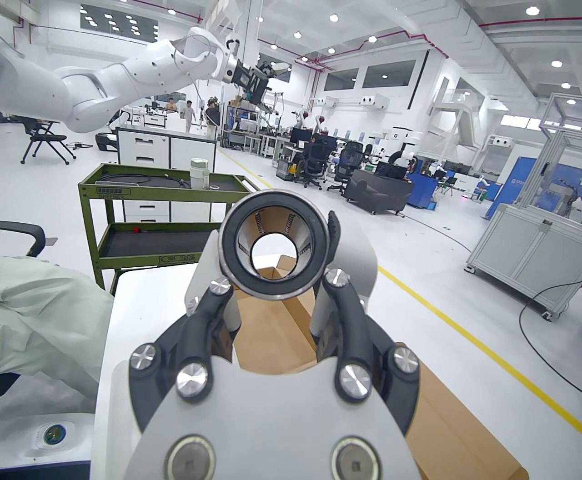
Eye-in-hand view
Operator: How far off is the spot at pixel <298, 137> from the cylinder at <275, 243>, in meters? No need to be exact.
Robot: 3.4 m.
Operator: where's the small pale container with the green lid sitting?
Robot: It's on the top shelf of the green cart.
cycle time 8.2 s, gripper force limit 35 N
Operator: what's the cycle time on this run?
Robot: The cycle time is 8.2 s.
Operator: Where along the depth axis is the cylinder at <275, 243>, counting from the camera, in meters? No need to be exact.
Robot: 2.3 m.
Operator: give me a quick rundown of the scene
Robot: A two-jawed gripper is holding a hollow dark ring-shaped part above an open cardboard box. Behind it is a big bright lab or workshop with a white robot arm at upper left, a green cart and a metal-framed cabinet on the right. Desks, office chairs and a few people are visible further back.
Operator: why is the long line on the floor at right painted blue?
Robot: It's yellow, not blue.
